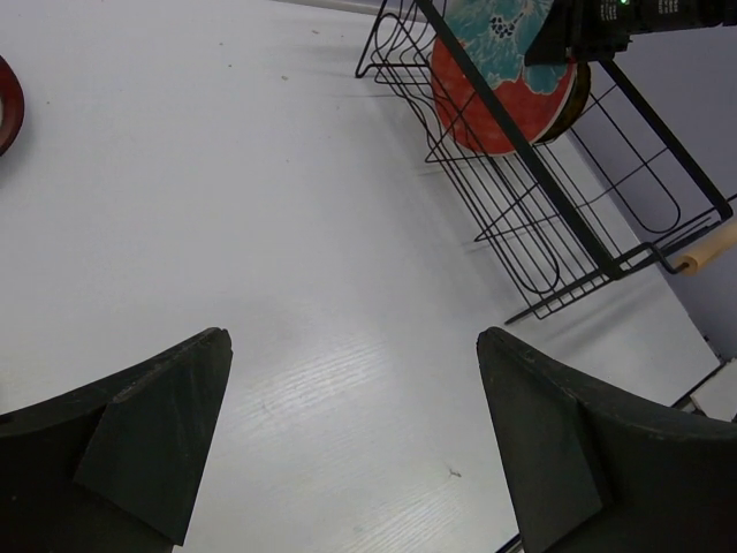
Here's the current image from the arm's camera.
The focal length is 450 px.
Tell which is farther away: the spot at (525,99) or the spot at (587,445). The spot at (525,99) is further.
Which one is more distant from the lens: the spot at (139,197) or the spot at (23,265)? Farther: the spot at (139,197)
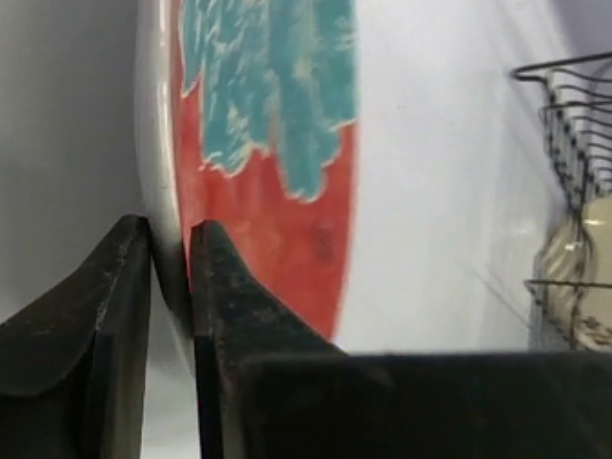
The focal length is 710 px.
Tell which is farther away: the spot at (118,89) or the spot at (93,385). The spot at (118,89) is further.
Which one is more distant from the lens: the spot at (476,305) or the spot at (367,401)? Farther: the spot at (476,305)
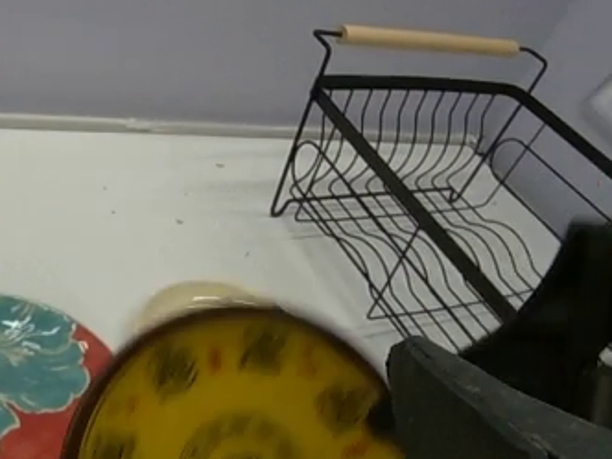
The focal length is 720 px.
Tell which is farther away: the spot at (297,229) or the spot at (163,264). The spot at (297,229) is further.
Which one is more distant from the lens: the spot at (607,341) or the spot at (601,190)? Farther: the spot at (601,190)
